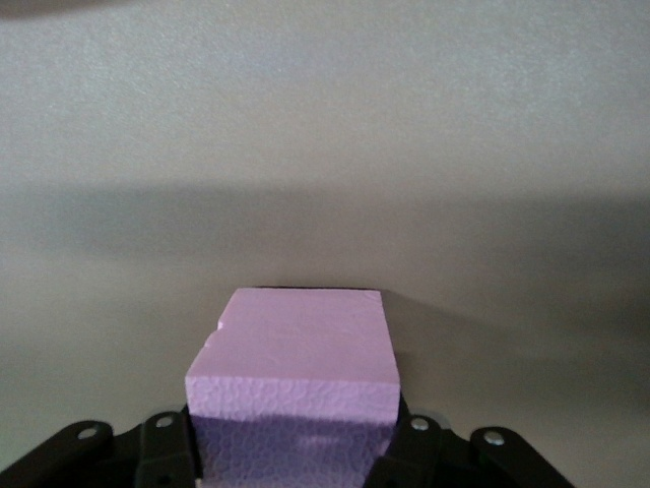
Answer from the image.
camera-to-spot at (531,365) distance: 17 cm
depth at the spot at (344,140): 15 cm
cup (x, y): No cup in view
